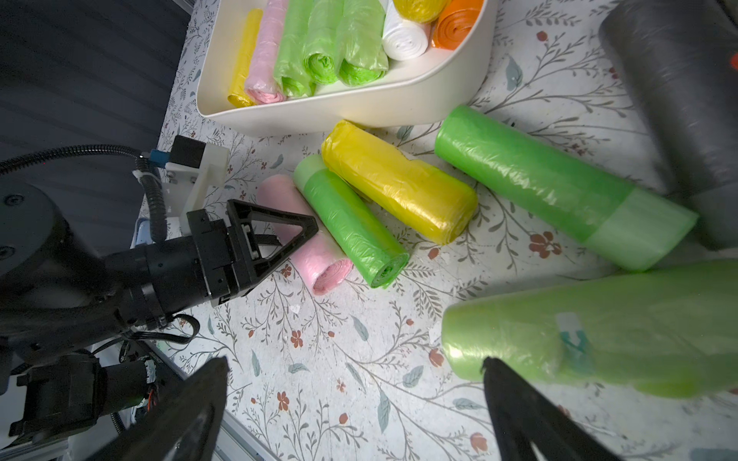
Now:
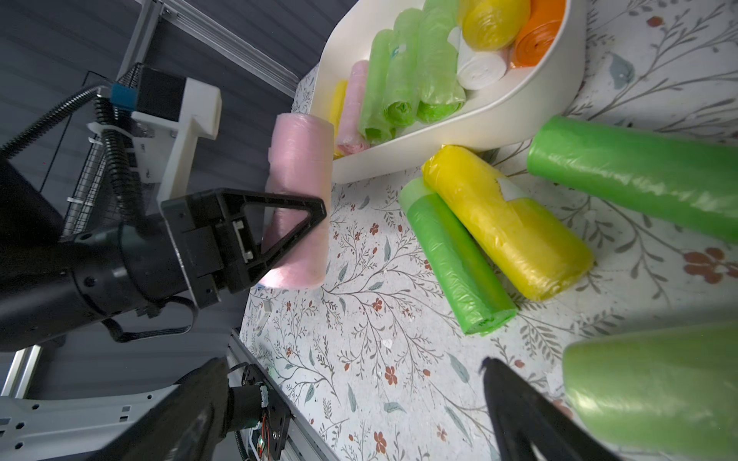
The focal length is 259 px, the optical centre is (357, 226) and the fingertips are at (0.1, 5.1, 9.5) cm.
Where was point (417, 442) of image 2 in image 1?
[318, 396]
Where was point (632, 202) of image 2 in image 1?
[506, 192]
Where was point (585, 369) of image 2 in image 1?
[458, 326]
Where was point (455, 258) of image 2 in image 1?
[355, 220]
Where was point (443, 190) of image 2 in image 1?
[343, 165]
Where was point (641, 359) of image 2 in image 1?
[495, 317]
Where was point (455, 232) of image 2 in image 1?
[354, 202]
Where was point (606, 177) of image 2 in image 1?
[492, 168]
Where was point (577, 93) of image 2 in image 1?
[480, 86]
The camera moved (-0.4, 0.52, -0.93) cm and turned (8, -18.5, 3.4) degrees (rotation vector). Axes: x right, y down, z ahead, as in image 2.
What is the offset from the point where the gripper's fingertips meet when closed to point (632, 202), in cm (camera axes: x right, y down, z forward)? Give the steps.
In image 1: (506, 192)
Lens distortion: small
Corrected for the turn = (506, 192) rotated by (-8, 18.5, -3.4) degrees = (643, 210)
Shift in x = 643 - 632 = 11 px
Pixels from centre = 643 - 357 = 286 px
Depth = (focal length * move right - pixels from centre * move ahead) / shift = (259 * (-0.4) - 286 * (-0.93)) / 11 = (-103.6 - (-265.98)) / 11 = 162.38 / 11 = 14.8 cm
Right of the camera: about 15.8 cm
Down from the camera: about -1.2 cm
From the fingertips = (right, down, depth) - fingertips = (15.8, -1.2, 14.8) - (0.1, 5.1, 9.5) = (15.7, -6.3, 5.3) cm
Between the fingers? no
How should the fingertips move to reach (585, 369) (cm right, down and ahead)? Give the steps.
In image 1: (458, 326)
Lens distortion: small
Corrected for the turn = (458, 326) rotated by (-8, 18.5, -3.4) degrees = (596, 389)
Shift in y = 389 - 369 = 20 px
Pixels from centre = 389 - 226 = 163 px
Depth = (focal length * move down - pixels from centre * move ahead) / shift = (259 * 0.52 - 163 * (-0.93)) / 20 = (134.68 - (-151.59)) / 20 = 286.27 / 20 = 14.3 cm
Right of the camera: about 12.7 cm
Down from the camera: about 7.4 cm
From the fingertips = (right, down, depth) - fingertips = (12.7, 7.4, 14.3) - (0.1, 5.1, 9.5) = (12.6, 2.3, 4.8) cm
Between the fingers? no
